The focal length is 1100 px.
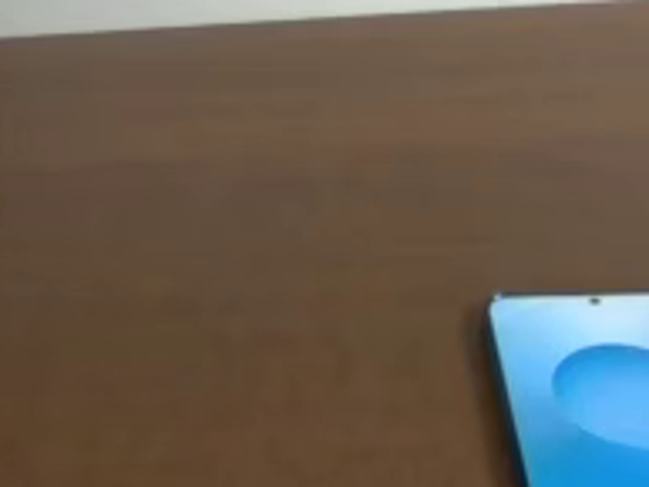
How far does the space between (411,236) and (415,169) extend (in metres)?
0.051

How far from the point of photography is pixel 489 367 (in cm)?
37.7

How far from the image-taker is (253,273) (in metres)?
0.421

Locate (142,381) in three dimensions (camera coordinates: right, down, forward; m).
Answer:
(-0.063, 0.047, 0.371)

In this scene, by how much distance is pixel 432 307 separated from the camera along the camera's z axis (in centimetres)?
40.3

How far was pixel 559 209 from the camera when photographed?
1.492 ft

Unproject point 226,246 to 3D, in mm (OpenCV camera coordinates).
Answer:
(-40, 1, 436)

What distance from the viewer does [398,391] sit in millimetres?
367

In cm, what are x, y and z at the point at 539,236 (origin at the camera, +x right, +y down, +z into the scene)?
(8.1, -0.3, 43.9)

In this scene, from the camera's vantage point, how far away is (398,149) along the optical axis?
0.498 meters

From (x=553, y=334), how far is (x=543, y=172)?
0.118 m

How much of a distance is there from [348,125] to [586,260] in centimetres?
14.0

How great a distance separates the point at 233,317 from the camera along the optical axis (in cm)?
39.9

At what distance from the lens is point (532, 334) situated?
380 mm

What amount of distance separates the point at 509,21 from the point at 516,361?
0.958 feet

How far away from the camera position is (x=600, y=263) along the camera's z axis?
426mm
